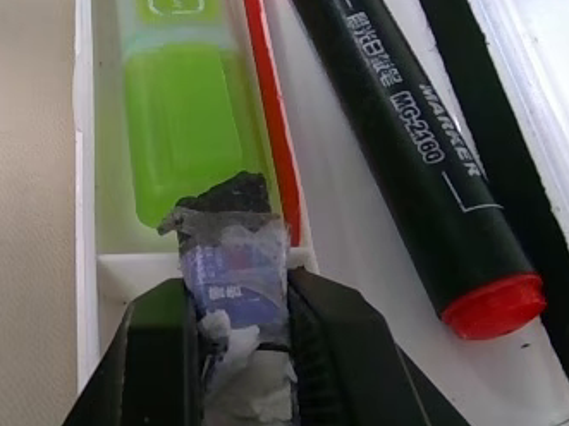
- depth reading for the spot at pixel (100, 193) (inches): 4.9
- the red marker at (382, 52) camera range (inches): 5.8
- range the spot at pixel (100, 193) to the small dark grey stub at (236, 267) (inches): 1.8
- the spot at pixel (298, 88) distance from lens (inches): 6.3
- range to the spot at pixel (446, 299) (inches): 4.9
